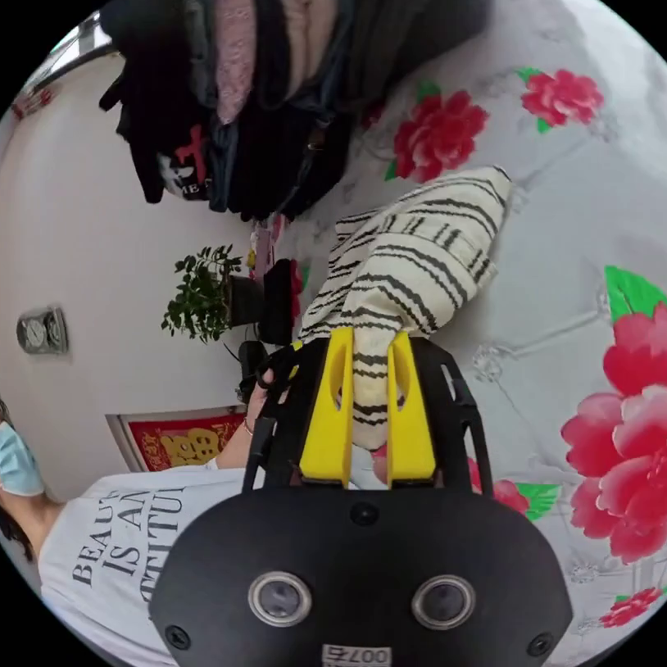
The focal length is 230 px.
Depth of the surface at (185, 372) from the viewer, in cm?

131.6 centimetres

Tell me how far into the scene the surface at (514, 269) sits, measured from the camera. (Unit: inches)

4.9 inches

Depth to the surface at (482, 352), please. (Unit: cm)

15.5 centimetres

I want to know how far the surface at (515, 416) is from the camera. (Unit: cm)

12.7 centimetres

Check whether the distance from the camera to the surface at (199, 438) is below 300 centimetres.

Yes

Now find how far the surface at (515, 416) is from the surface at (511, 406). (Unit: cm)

0.9 centimetres

